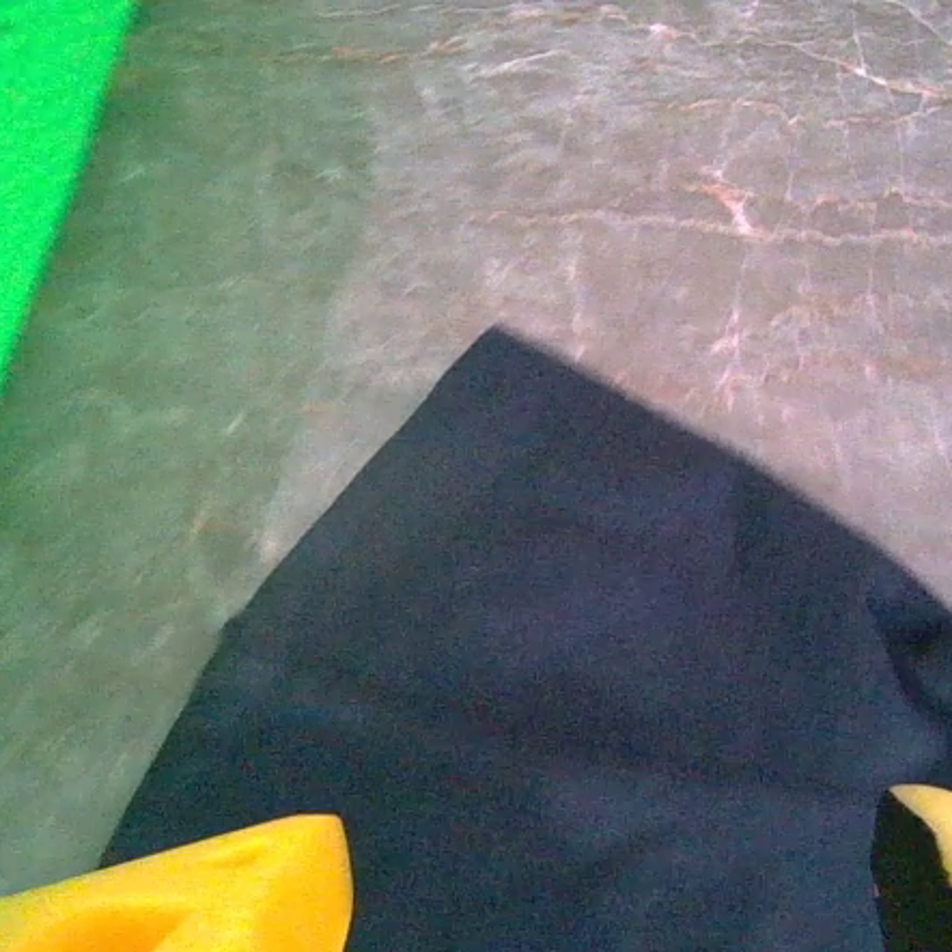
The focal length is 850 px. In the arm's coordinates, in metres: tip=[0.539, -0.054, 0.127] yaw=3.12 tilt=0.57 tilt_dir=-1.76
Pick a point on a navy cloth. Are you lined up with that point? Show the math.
Navy cloth: pixel (565, 711)
Where the gripper would land: (564, 715)
Gap right in the picture ≈ 0.000 m
Gap up in the picture ≈ 0.000 m
Picture right, in the arm's axes = (cos(yaw), sin(yaw)) = (cos(3.12), sin(3.12)) = (-1.000, 0.022)
Picture up, in the arm's axes = (-sin(yaw), cos(yaw)) = (-0.022, -1.000)
Move = gap right × picture right + gap up × picture up = 0.000 × (-1.000, 0.022) + 0.000 × (-0.022, -1.000) = (0.000, 0.000) m
Target = tip + move = (0.539, -0.054) + (0.000, 0.000) = (0.539, -0.054) m
Length of the move = √(0.000² + 0.000²) = 0.000 m
Lined up (within 0.02 m)? 0.000 < 0.02, so yes
